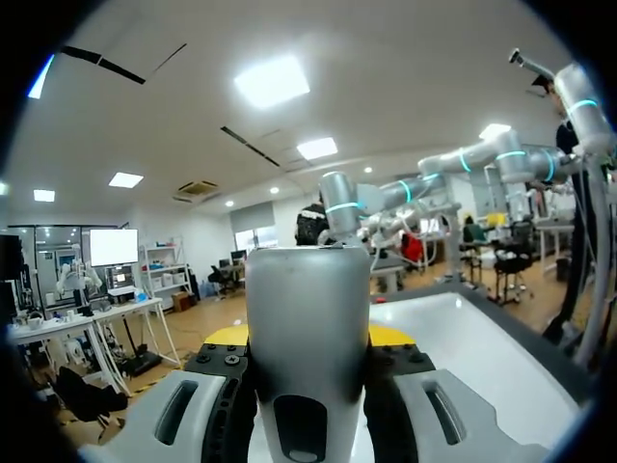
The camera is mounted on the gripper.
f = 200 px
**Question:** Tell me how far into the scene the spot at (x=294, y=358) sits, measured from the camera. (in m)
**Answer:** 0.06

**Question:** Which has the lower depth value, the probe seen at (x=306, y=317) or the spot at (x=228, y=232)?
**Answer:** probe seen at (x=306, y=317)

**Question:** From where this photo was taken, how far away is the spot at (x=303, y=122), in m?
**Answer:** 2.46

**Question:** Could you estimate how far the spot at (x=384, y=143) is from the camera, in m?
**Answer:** 3.33

